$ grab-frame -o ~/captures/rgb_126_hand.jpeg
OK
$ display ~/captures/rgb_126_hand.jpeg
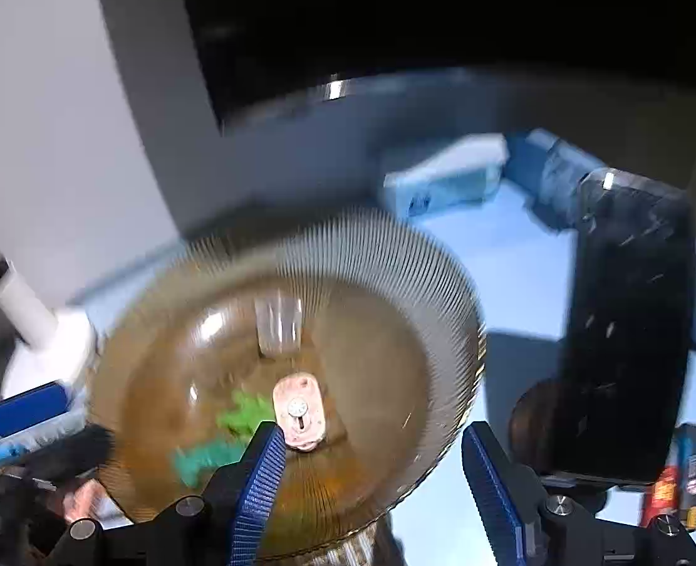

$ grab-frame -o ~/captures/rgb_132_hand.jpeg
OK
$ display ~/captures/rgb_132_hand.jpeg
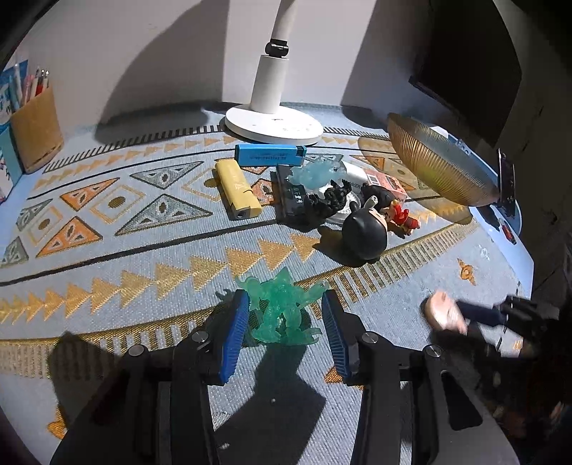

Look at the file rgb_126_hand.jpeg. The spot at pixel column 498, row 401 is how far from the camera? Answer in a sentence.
It's roughly 24 cm from the lens.
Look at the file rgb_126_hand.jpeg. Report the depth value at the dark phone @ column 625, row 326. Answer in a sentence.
I'd say 15 cm.
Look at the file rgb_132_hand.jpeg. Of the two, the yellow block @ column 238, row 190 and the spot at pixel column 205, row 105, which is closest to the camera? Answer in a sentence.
It looks like the yellow block @ column 238, row 190 is nearer.
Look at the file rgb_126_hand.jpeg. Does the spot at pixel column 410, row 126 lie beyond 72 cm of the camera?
no
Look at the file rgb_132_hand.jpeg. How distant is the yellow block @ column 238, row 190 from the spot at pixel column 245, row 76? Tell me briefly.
Somewhere around 28 cm.
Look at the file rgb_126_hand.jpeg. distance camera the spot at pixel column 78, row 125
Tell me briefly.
30 cm or so.
